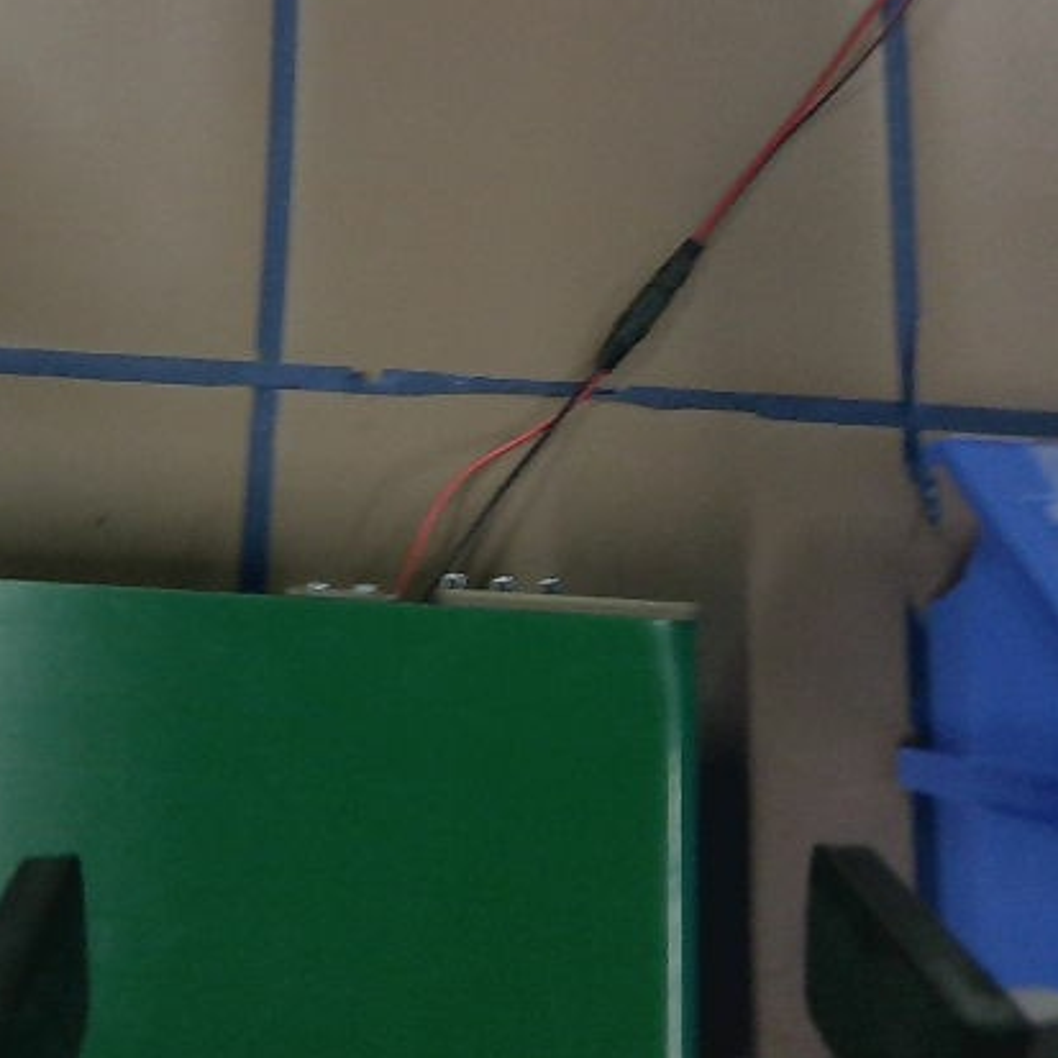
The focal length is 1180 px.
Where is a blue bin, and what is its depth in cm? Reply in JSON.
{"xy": [1038, 769], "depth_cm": 33.5}
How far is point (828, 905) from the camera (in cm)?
13.9
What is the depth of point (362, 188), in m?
0.45
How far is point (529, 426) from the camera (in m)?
0.43
